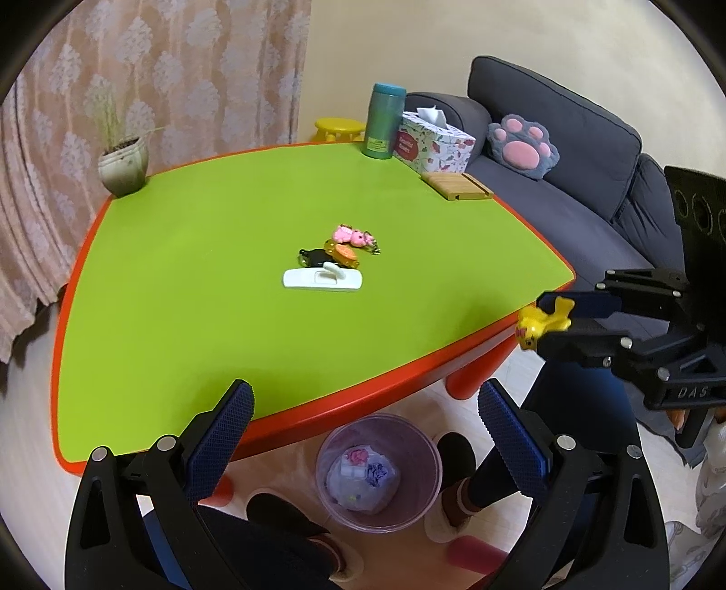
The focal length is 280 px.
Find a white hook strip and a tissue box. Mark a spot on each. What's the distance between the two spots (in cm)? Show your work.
White hook strip: at (323, 278), depth ~ 25.9 cm
Tissue box: at (433, 142), depth ~ 42.2 cm
Difference across the image ~ 30.9 cm
Depth difference = 42.2 - 25.9 = 16.3 cm
Distance = sqrt(difference across the image**2 + depth difference**2) = sqrt(30.9**2 + 16.3**2) = 34.9 cm
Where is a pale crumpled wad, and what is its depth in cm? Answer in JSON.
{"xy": [363, 473], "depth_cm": 52.8}
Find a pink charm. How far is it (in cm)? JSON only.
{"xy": [352, 235], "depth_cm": 29.8}
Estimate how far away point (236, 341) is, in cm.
20.8
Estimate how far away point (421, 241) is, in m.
0.336
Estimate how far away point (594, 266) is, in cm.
53.5
